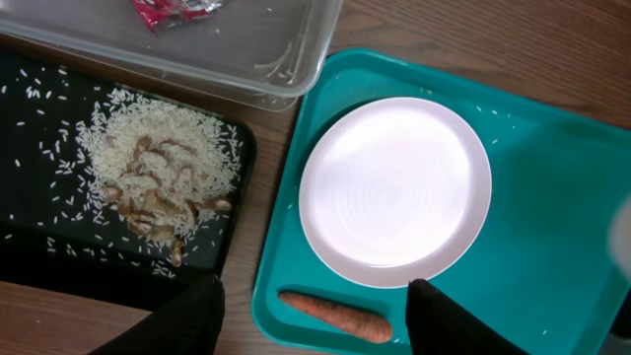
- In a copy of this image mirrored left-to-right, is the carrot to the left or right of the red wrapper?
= left
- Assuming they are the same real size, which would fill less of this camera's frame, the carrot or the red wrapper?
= the carrot
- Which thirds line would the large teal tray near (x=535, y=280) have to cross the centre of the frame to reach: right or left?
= left
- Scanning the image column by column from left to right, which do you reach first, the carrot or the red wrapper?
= the red wrapper
